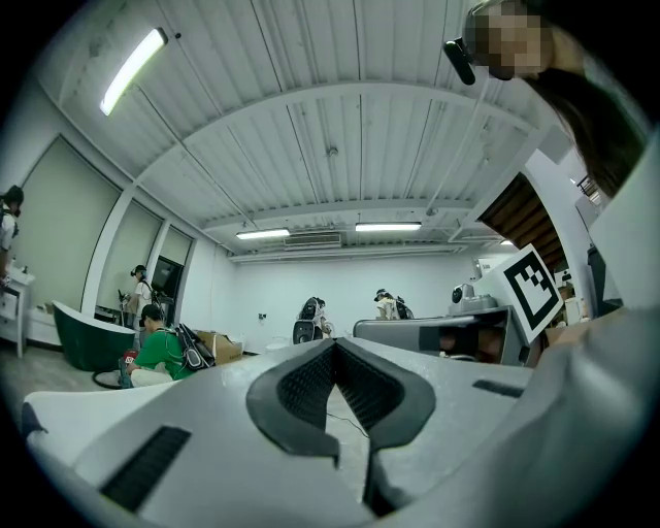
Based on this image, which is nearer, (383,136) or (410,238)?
(383,136)

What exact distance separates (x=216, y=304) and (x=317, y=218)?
335.5 centimetres

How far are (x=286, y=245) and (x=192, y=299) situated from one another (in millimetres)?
2515

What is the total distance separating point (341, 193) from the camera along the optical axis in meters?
2.452

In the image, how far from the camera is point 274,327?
3.570m

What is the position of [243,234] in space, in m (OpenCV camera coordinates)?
(-1.840, -0.579, 2.963)

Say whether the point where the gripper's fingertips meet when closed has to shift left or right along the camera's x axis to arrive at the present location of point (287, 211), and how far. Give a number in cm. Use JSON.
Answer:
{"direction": "left", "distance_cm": 82.2}

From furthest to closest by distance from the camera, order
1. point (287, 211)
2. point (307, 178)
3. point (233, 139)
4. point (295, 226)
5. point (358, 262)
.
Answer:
point (358, 262)
point (295, 226)
point (287, 211)
point (307, 178)
point (233, 139)

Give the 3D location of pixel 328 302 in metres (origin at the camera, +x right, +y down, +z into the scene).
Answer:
(-0.091, 0.973, 3.667)

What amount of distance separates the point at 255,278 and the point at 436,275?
4880mm

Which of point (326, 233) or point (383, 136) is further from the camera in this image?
point (326, 233)

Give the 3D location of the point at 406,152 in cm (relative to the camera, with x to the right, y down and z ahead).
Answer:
(96.8, -143.6, 165.9)

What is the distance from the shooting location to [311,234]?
3.384 meters

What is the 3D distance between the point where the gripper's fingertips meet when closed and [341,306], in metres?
3.652

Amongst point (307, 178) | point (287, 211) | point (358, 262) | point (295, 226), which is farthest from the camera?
point (358, 262)

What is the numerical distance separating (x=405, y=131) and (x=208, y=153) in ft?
8.293

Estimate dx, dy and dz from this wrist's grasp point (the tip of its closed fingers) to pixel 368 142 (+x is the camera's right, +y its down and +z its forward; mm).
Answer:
(436, -1515, 1490)

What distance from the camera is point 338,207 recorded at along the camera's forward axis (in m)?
2.566

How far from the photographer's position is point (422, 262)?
3.753 meters

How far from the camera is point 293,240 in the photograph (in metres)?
3.444

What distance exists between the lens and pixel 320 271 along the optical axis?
12.941 feet

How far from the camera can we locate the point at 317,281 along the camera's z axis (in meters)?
3.872

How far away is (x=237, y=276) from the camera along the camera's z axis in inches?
162.74

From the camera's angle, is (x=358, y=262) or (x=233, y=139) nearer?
(x=233, y=139)

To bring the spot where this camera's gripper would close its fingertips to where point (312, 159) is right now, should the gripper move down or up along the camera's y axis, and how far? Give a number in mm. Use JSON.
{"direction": "up", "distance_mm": 1421}

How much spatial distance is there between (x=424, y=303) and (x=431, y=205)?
2.349 m

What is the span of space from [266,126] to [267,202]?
4.551 ft
